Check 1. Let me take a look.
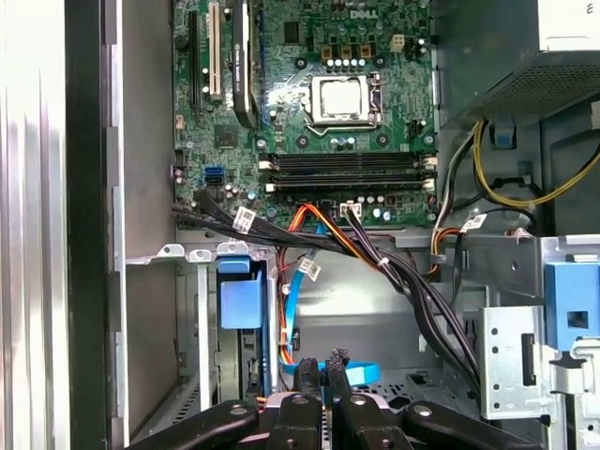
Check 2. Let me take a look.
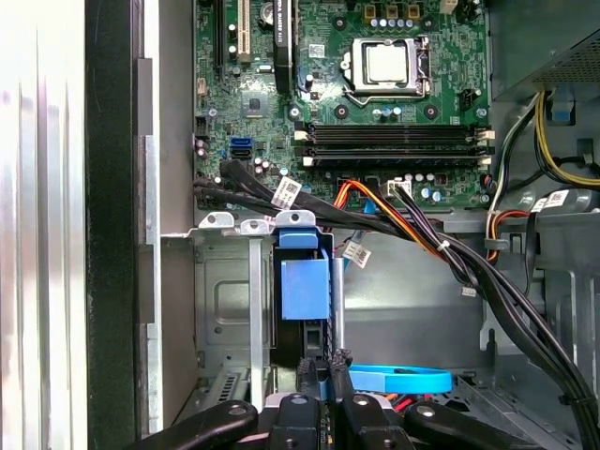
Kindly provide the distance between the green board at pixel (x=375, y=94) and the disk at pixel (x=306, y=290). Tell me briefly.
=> The distance is about 20.7 cm.
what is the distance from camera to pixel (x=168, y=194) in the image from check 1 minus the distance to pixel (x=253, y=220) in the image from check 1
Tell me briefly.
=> Around 5.5 cm, I think.
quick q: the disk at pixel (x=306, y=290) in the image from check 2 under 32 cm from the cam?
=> yes
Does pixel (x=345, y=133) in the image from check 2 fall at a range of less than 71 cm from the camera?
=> yes
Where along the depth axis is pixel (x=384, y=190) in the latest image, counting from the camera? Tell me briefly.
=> Close to 28.8 cm.
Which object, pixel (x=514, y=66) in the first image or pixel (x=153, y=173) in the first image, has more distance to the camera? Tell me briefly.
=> Pixel (x=153, y=173) in the first image, I'd say.
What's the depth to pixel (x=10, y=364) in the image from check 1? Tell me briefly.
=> Around 35.9 cm.
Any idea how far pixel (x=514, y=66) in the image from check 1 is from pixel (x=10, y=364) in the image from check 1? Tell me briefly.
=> About 49.8 cm.
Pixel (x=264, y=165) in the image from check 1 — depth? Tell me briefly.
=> 32.7 cm from the camera.
